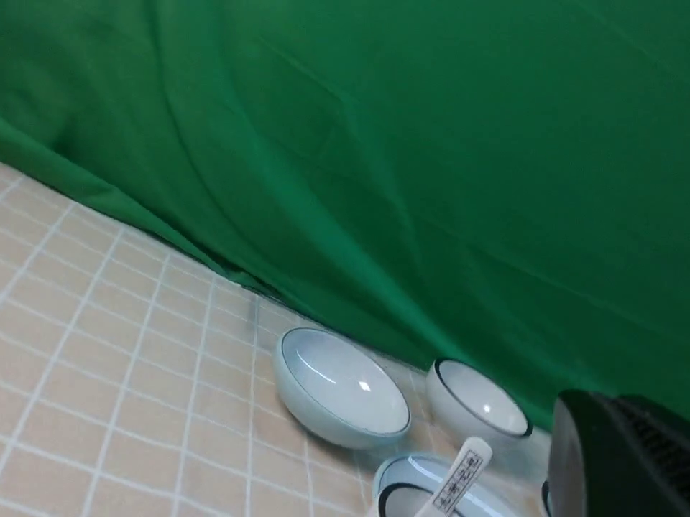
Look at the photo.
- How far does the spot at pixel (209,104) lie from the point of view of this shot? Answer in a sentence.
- Its depth is about 24.2 inches.
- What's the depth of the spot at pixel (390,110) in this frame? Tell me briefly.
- 25.0 inches, roughly.
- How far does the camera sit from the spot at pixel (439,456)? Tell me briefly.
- About 23.5 inches from the camera.
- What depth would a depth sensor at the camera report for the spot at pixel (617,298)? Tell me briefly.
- Depth: 29.4 inches.
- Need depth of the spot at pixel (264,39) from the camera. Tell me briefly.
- Somewhere near 23.4 inches.
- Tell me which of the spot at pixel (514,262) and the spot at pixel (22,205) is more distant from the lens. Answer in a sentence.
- The farther one is the spot at pixel (514,262).
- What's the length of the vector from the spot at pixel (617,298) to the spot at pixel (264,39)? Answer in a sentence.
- That's roughly 19.1 inches.
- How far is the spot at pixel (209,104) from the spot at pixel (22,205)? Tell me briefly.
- Somewhere around 7.2 inches.
